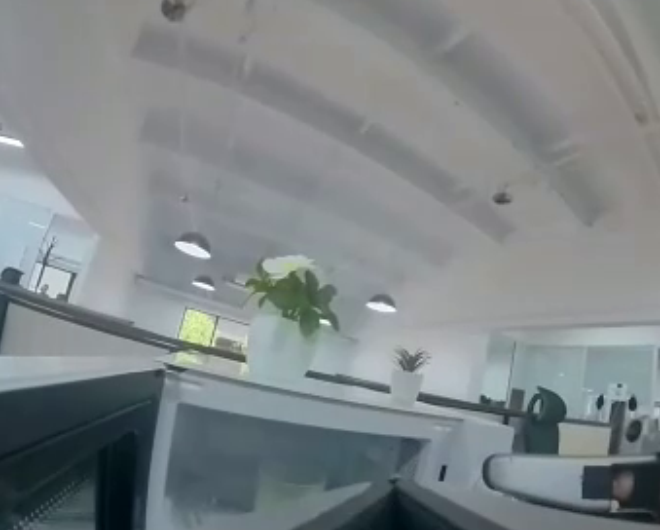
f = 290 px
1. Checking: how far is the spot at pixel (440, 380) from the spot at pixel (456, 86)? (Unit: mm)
Approximately 4090 millimeters
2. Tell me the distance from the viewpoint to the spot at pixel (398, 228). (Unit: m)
Approximately 4.588 meters
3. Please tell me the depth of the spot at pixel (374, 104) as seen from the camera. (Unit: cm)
Approximately 300.4 centimeters
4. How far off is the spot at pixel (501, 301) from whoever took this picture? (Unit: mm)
Approximately 3732 millimeters
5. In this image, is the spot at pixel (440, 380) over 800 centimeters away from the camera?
No
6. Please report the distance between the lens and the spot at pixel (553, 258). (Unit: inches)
Approximately 126.8 inches
